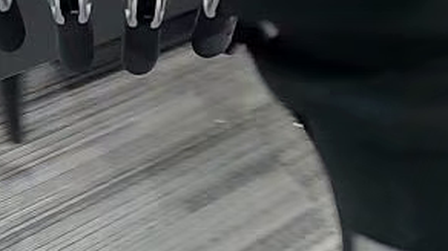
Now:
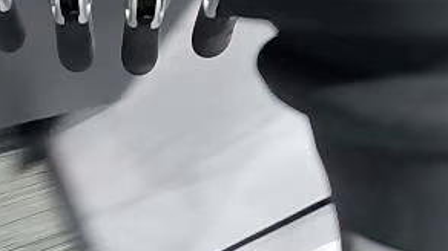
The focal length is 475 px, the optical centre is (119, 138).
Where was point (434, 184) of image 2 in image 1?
on the gripper
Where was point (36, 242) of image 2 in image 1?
[252, 112]
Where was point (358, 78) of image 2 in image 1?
on the gripper
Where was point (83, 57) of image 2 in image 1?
on the gripper
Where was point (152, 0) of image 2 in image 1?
on the gripper
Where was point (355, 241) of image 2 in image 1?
on the gripper
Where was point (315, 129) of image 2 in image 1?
on the gripper
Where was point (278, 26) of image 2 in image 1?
on the gripper
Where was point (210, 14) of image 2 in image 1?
on the gripper
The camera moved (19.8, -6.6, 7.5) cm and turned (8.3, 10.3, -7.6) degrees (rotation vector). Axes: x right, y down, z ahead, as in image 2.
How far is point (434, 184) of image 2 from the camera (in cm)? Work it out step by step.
Same point in image 1: it moves with the camera, so can't triangulate
Depth ≈ 6.4 cm
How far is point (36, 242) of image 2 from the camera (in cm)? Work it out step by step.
Same point in image 1: (252, 112)
Lens distortion: small
Without the rotation = (252, 112) rotated by (-8.3, -10.3, 7.6) degrees = (162, 192)
Parallax in x = 162 − 36 = 126 px
Pixels from centre = 162 − 119 = 43 px
Depth = (focal length × move right − pixels from centre × move ahead) / parallax = (475 × 19.8 − 43 × 7.5) / 126 = (9405 − 322.5) / 126 = 9082.5 / 126 = 72.1 cm
